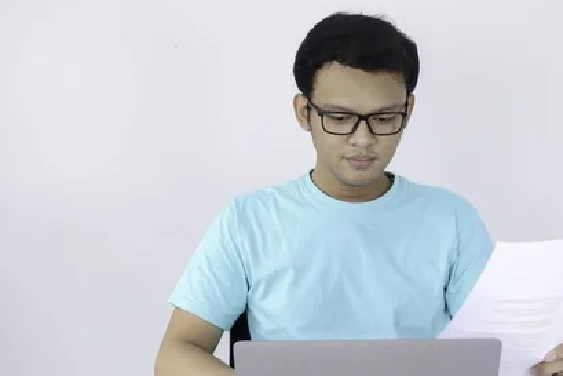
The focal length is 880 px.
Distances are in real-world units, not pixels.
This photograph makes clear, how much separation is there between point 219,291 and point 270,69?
1075mm

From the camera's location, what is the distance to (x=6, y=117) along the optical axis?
8.84 feet

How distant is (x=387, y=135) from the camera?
1.65m

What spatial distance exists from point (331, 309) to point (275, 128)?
1008 millimetres

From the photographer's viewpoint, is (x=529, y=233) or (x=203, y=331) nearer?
(x=203, y=331)

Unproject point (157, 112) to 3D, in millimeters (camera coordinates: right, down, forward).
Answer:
(-372, -227, 2662)

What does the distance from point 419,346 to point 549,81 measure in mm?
1764

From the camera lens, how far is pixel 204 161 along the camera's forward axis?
8.77 feet

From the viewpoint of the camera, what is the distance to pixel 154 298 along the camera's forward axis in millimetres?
2727

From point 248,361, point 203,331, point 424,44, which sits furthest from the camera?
point 424,44

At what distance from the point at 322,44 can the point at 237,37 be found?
94 centimetres

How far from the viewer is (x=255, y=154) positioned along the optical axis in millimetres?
2664

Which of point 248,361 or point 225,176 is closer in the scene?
point 248,361

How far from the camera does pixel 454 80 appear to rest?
2.62 m

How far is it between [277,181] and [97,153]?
55 centimetres

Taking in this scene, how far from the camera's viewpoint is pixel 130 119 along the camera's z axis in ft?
8.75

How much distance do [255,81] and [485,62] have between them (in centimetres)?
69

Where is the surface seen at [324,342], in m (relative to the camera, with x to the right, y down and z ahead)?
(0.05, 0.18, 1.04)

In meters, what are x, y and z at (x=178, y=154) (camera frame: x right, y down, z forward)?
(-0.31, -0.10, 2.67)

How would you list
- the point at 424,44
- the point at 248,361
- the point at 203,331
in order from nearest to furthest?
1. the point at 248,361
2. the point at 203,331
3. the point at 424,44

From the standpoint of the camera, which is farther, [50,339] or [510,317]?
[50,339]

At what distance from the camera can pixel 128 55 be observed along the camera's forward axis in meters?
2.66

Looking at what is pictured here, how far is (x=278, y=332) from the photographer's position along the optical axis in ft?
5.74
